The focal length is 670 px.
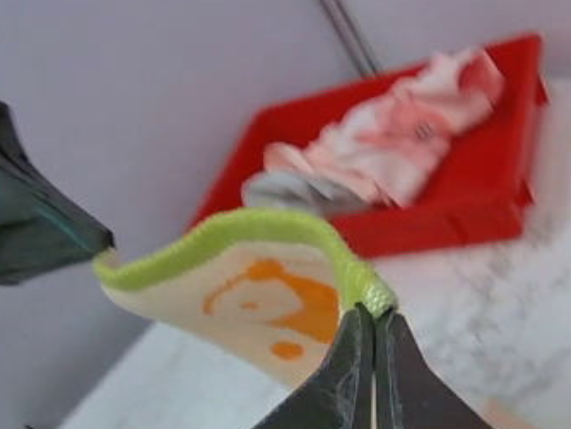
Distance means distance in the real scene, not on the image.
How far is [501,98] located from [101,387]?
2.013ft

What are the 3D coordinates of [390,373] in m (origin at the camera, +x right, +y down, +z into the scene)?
(0.017, 0.025, 0.104)

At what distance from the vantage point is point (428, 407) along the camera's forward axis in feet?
0.291

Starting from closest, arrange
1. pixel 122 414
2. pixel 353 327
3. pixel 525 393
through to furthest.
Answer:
1. pixel 353 327
2. pixel 525 393
3. pixel 122 414

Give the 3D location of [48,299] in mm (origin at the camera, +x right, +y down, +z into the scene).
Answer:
(-295, 109, 892)

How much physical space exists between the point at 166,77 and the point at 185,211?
185 mm

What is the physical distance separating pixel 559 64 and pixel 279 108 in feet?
1.300

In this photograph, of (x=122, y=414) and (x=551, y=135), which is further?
(x=122, y=414)

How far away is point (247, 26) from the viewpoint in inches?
38.88

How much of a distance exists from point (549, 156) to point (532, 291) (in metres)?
0.194

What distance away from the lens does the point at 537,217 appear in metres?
0.660

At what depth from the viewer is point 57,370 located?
35.90 inches

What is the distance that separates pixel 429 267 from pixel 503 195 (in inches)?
5.21

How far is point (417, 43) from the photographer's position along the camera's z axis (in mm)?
992

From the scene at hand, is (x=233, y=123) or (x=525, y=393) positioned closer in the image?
(x=525, y=393)

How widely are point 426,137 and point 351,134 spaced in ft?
0.310

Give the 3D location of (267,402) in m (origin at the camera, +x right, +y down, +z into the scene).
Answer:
(-0.017, 0.192, 0.685)

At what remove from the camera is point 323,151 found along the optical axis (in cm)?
87.0

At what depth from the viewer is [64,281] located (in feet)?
2.948

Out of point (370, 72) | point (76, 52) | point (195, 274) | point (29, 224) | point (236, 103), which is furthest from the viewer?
point (370, 72)

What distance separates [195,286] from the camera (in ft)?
0.872

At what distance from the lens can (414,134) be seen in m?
0.807

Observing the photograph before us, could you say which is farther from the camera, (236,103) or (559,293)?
(236,103)
